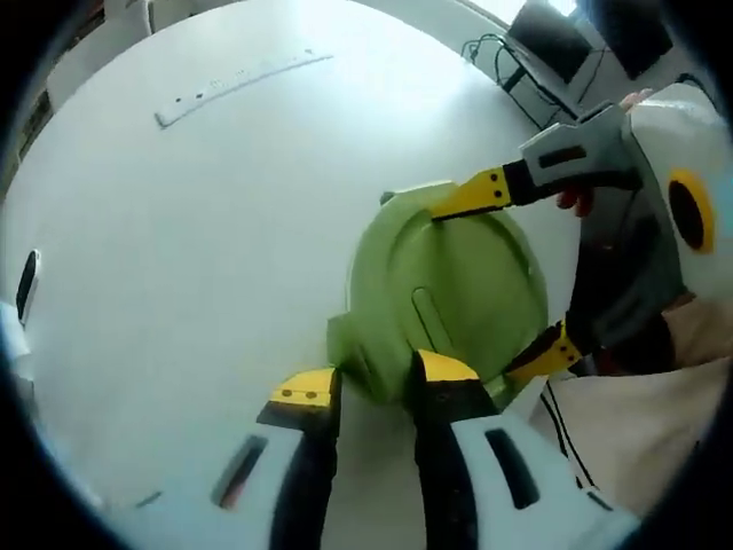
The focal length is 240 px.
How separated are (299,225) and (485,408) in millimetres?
186

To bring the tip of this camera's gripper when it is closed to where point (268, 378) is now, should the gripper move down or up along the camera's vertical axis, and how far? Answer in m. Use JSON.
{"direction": "down", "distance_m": 0.037}

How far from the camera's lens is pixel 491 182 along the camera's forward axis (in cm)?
11.2

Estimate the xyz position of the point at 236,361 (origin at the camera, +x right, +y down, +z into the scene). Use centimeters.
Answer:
(-10.4, 7.5, 15.0)

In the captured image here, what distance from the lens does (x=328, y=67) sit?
0.28 metres

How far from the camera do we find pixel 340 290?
7.62 inches

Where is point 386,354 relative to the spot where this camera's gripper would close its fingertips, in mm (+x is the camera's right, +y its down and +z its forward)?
(8, -5, -12)

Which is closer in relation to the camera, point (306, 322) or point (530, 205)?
point (306, 322)

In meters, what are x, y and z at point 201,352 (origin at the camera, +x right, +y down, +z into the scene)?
(-0.133, 0.070, 0.141)

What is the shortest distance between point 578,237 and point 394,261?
0.49 meters

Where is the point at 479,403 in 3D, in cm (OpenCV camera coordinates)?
(3.4, 4.6, 6.4)

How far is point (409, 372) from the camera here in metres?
0.12

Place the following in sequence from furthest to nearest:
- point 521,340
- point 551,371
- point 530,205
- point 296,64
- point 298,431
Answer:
point 530,205
point 296,64
point 521,340
point 551,371
point 298,431

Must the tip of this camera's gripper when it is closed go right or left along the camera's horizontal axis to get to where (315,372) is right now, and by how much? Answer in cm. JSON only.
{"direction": "left", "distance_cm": 2.3}

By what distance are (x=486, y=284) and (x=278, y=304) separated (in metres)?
0.15

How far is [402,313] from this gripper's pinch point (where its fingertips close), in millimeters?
29

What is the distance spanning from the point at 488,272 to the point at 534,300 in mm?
54

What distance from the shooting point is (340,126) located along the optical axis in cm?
24.6

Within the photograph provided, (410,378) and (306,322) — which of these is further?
(306,322)

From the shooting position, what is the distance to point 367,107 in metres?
0.27

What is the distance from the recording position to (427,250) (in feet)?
0.47

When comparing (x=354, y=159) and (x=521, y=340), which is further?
(x=354, y=159)

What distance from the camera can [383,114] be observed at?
0.905 ft

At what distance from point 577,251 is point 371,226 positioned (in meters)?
0.46

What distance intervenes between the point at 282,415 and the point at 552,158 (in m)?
0.15

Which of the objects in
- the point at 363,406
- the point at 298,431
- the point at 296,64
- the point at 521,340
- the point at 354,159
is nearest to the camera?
the point at 298,431

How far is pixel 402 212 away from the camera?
5.51 inches
